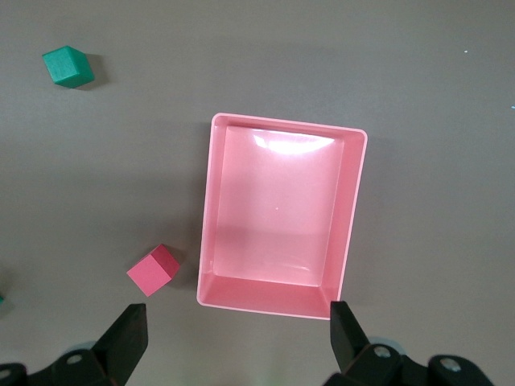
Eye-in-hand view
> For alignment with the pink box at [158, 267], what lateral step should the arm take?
6.6 in to the left
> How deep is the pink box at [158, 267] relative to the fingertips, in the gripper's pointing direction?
15.2 in
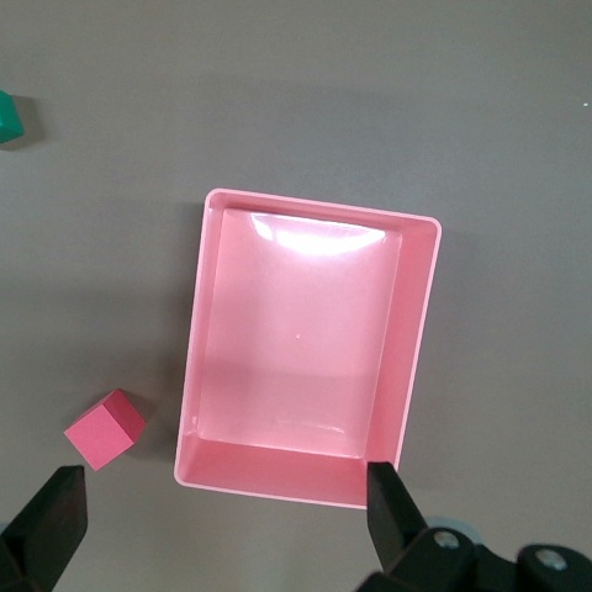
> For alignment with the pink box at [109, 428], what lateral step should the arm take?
6.3 in to the left
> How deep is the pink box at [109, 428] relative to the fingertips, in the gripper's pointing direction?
14.9 in
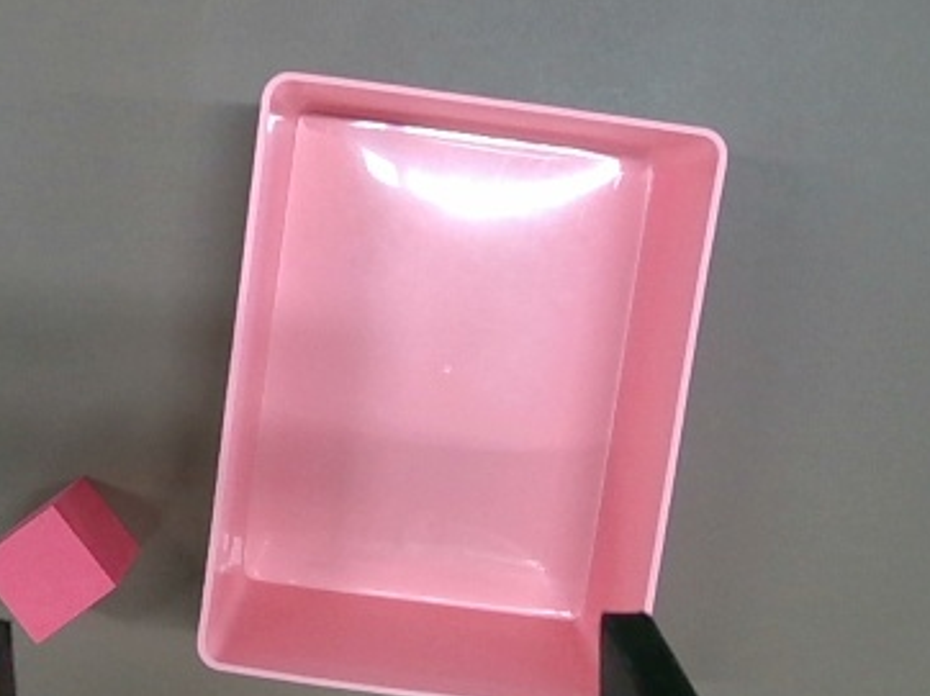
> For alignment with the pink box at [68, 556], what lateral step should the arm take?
6.3 in to the left
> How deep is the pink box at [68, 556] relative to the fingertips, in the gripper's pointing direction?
15.4 in
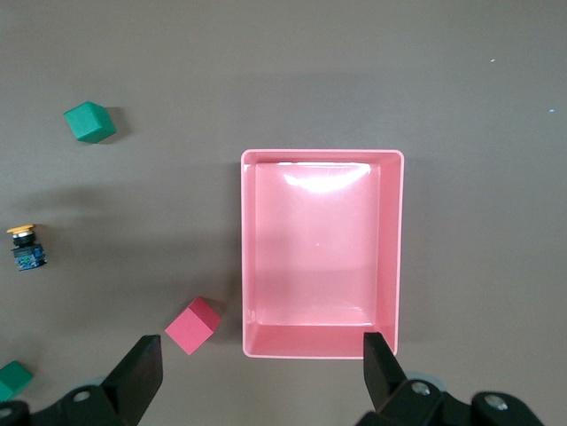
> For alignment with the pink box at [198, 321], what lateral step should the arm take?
5.2 in to the left
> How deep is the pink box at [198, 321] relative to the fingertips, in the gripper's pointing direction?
15.5 in
